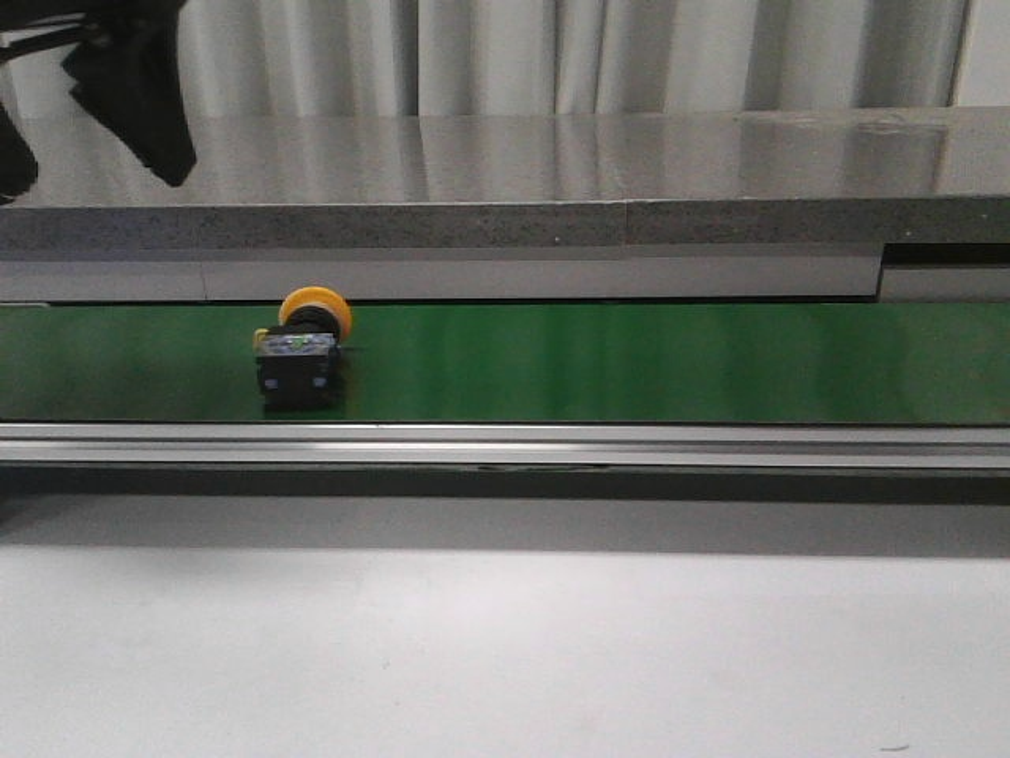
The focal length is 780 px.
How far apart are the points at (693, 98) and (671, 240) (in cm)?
66.8
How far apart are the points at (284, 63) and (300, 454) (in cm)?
108.6
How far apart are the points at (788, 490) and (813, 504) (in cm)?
1.7
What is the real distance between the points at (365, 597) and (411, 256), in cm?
39.6
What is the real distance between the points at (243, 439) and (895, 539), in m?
0.319
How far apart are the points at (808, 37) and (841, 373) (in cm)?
102.2
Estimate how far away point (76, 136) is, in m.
1.298
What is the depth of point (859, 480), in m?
0.423
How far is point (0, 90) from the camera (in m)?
1.342
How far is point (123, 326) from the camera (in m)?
0.474
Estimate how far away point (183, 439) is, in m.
0.370
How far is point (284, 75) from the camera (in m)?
1.278
